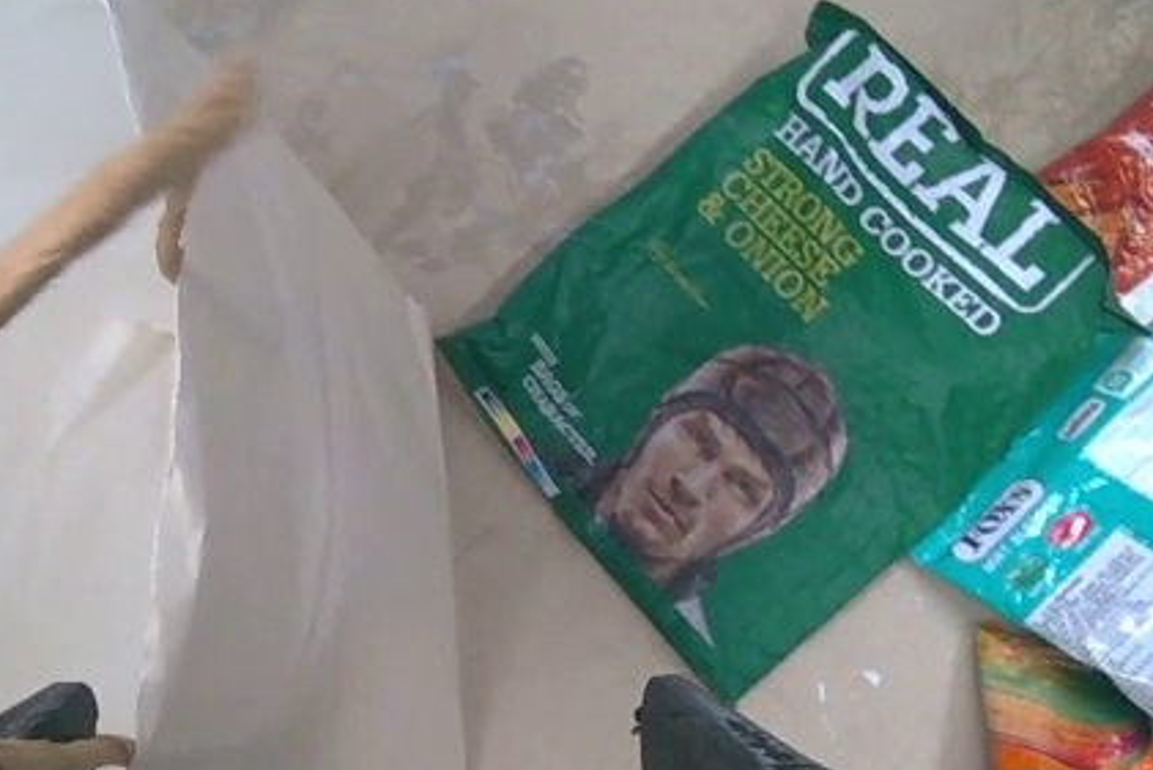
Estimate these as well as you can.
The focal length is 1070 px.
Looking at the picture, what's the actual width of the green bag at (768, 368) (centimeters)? 23.0 centimeters.
